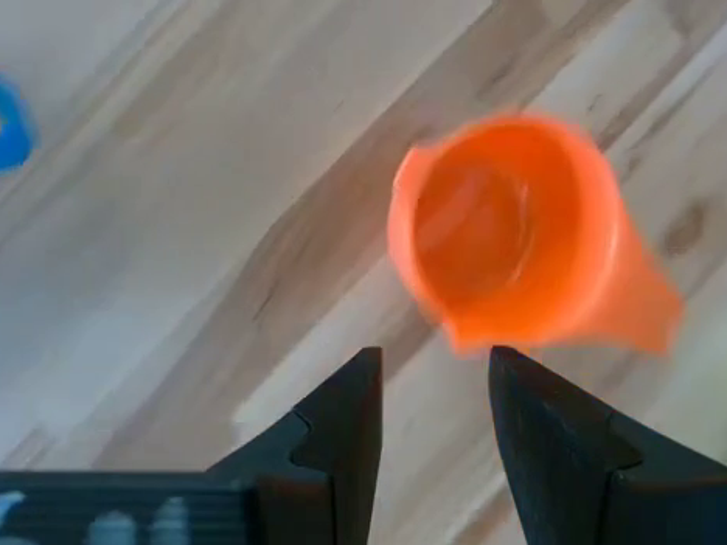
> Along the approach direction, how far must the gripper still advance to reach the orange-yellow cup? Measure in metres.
about 0.13 m
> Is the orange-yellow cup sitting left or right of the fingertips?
right
